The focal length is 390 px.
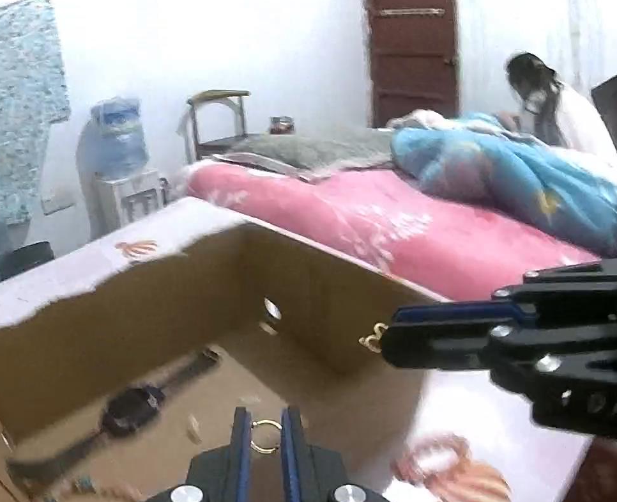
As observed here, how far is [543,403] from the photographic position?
0.087 metres

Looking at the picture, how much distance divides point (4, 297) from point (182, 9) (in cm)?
198.8

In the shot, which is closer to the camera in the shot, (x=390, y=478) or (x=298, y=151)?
(x=390, y=478)

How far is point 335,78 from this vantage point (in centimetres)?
275.0

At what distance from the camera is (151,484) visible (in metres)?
0.227

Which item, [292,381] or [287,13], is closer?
[292,381]

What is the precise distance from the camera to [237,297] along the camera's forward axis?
39.1 cm

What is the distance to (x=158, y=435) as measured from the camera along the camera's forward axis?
270 millimetres

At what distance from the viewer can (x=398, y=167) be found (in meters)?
0.972

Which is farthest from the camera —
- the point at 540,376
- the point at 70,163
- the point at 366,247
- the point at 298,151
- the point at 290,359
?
the point at 70,163

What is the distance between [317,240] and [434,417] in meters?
0.341

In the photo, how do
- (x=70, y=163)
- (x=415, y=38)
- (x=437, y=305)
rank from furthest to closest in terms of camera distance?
(x=415, y=38)
(x=70, y=163)
(x=437, y=305)

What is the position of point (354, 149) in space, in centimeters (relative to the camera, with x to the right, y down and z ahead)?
(11.7, -25.3, 94.8)

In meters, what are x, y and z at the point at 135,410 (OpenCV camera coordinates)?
(-0.139, 0.126, 0.276)

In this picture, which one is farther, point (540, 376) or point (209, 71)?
point (209, 71)

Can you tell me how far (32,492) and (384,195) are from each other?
0.687 meters

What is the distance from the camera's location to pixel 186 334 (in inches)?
14.07

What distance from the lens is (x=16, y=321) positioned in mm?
239

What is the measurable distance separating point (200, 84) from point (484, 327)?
2263 mm

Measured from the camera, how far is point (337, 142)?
36.83 inches

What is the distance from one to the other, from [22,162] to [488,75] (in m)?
2.766

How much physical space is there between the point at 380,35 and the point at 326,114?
843 mm

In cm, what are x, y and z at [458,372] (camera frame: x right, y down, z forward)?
(14.0, 10.4, 32.9)
